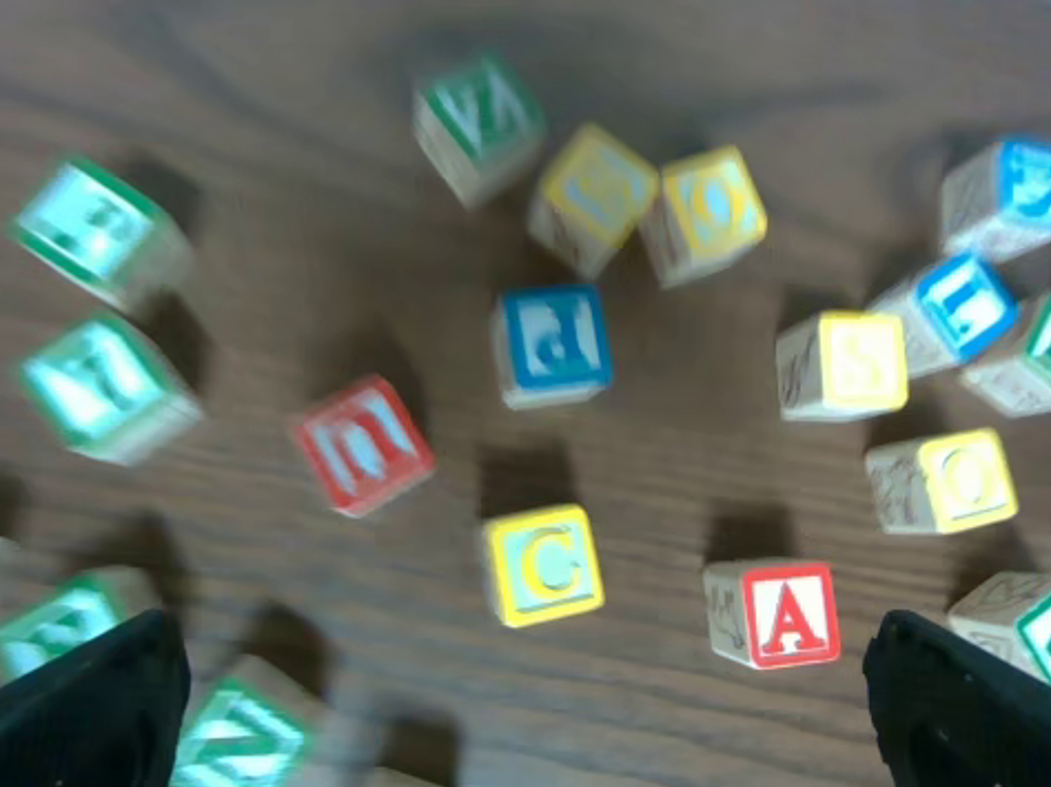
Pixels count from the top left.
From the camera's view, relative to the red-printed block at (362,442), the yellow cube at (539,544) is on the right.
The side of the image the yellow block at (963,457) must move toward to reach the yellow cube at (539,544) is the left.
